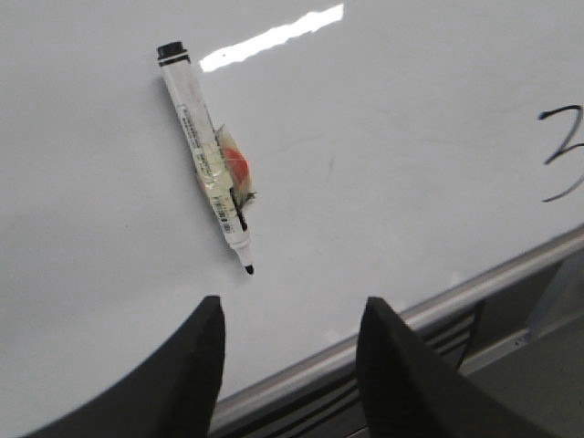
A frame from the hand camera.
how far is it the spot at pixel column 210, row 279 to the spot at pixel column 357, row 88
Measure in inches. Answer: It's about 6.0 in.
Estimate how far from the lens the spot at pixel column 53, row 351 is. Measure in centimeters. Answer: Approximately 27.4 cm.
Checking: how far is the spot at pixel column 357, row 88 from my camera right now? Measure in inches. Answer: Somewhere near 11.0 in.
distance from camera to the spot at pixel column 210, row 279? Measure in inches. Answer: Somewhere near 11.3 in.
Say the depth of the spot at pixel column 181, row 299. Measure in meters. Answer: Its depth is about 0.286 m.
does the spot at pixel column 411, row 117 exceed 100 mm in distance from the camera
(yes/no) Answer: yes
